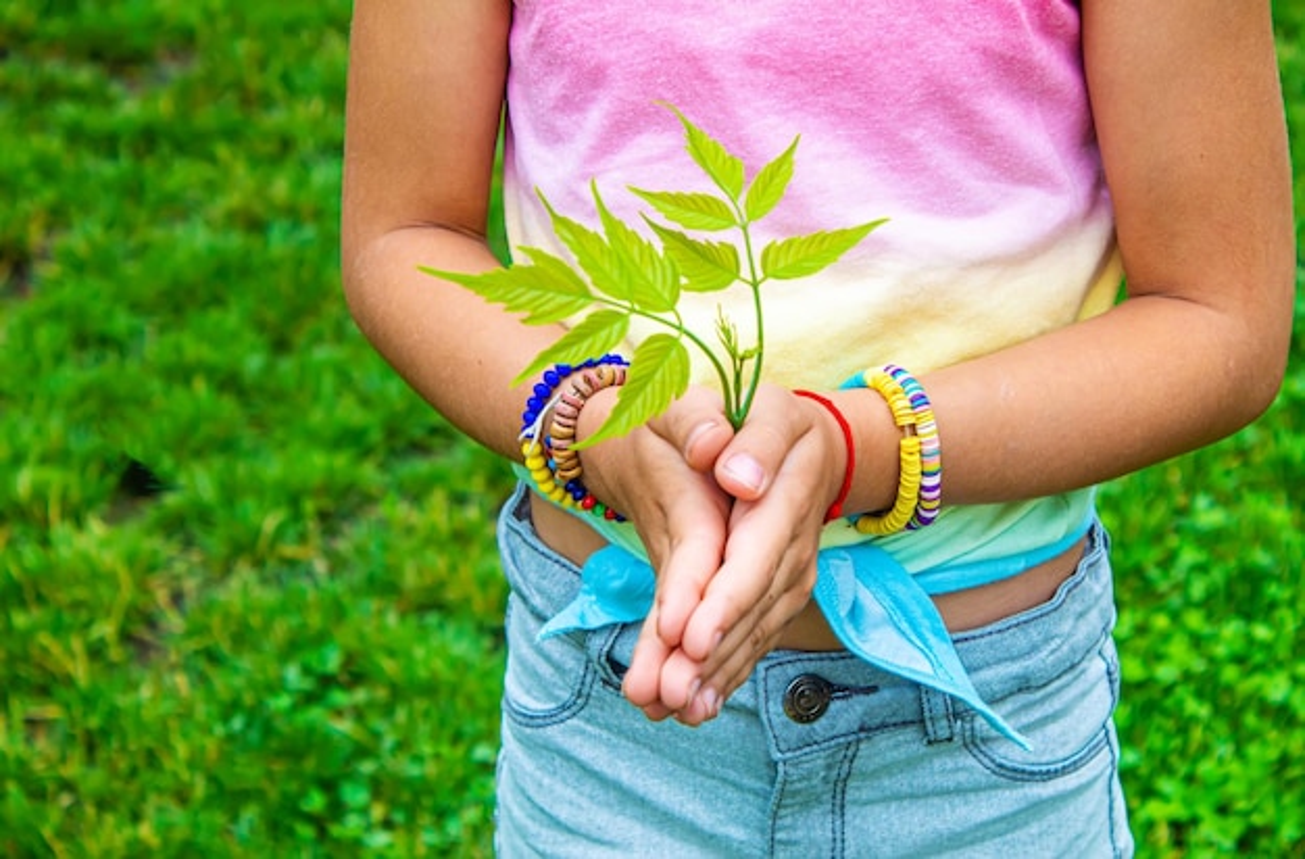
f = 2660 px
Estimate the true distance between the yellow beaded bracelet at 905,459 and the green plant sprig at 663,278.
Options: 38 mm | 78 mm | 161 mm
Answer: 161 mm
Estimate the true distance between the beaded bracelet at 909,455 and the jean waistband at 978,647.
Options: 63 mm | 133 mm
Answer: 133 mm
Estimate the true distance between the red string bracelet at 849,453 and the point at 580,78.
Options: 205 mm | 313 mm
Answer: 205 mm
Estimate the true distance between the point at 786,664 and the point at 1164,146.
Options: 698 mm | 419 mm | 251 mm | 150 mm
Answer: 251 mm
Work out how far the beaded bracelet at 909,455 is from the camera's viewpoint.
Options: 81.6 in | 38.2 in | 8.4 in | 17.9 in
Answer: 38.2 in
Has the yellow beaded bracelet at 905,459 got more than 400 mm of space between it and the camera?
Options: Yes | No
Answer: Yes
